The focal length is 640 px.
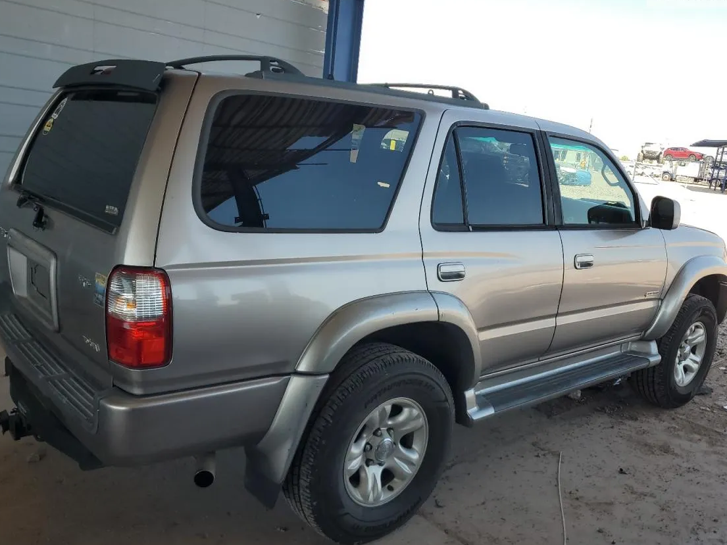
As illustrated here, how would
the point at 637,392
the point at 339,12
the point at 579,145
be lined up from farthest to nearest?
the point at 339,12 → the point at 637,392 → the point at 579,145

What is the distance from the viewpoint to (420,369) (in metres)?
2.77

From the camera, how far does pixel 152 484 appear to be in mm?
3195

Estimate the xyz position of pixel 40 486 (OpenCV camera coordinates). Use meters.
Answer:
(-1.56, 1.04, 3.10)

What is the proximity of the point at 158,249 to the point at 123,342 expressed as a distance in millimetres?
323

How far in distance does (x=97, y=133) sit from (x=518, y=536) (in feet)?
8.44

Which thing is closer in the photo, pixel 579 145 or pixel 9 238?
pixel 9 238

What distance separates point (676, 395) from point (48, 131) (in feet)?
14.3

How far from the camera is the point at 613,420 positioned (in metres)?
4.43

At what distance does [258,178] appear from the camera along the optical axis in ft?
7.65

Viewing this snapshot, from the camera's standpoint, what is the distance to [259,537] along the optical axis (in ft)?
9.35

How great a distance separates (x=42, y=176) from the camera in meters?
2.88

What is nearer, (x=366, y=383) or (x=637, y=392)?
(x=366, y=383)

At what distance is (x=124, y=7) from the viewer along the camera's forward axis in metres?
5.66

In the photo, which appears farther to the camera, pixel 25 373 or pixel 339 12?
pixel 339 12

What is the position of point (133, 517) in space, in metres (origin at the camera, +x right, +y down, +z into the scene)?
(-1.06, 1.12, 2.92)

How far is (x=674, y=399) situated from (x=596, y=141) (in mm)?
2040

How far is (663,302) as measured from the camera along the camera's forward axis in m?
4.24

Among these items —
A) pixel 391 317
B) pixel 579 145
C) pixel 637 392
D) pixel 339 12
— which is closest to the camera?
pixel 391 317

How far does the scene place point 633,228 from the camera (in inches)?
155

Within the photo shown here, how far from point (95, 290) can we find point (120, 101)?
2.64 ft

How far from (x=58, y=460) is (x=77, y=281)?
152 centimetres

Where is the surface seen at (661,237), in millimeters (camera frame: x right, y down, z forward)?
(1960, -229, 4151)
